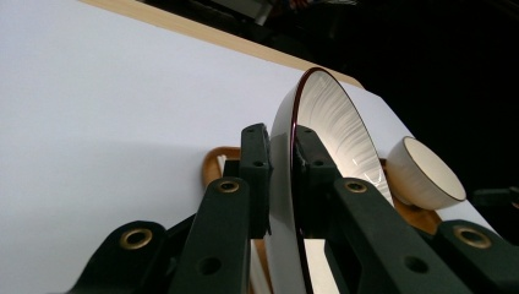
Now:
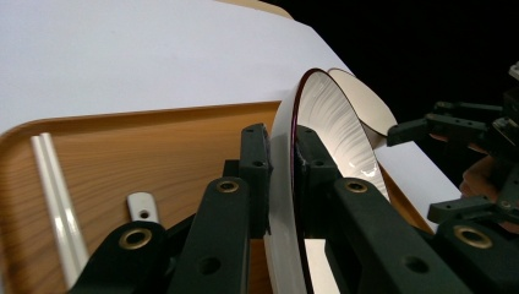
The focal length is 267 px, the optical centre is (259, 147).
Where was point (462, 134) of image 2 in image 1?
out of view
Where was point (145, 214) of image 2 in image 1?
hidden
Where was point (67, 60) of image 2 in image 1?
[227, 110]
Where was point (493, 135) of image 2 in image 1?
out of view
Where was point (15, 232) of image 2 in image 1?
hidden
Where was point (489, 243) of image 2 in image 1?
on the gripper
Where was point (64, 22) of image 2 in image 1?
[224, 84]
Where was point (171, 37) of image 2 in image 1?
[283, 99]
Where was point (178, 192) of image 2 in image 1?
hidden
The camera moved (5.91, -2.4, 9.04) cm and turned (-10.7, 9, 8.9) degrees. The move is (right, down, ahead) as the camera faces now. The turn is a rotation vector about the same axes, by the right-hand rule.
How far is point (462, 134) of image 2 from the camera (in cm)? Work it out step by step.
In image 1: out of view, so can't triangulate
Depth by eye: about 25.2 cm
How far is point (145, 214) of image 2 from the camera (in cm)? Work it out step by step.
In image 1: hidden, so can't triangulate
Depth by eye: about 17.3 cm
